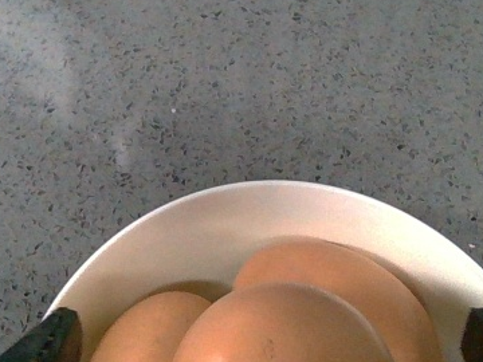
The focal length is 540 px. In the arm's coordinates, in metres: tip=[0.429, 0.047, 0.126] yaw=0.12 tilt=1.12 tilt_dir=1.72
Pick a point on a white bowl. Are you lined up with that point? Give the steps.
White bowl: pixel (193, 243)
Going straight down, the gripper lands at: (262, 323)
Error right in the picture: about -0.016 m
Error up in the picture: about 0.030 m
Picture right, in the arm's axes = (cos(yaw), sin(yaw)) = (cos(0.12), sin(0.12)) = (0.993, 0.120)
Picture up, in the arm's axes = (-sin(yaw), cos(yaw)) = (-0.120, 0.993)
Move = error right * picture right + error up * picture up = -0.016 * (0.993, 0.120) + 0.030 * (-0.120, 0.993) = (-0.019, 0.028) m
Goal = tip + move = (0.429, 0.047) + (-0.019, 0.028) = (0.410, 0.075) m
Distance to move = sqrt((-0.019)^2 + 0.028^2) = 0.034 m
Lined up (within 0.02 m)? 0.034 >= 0.02, so no
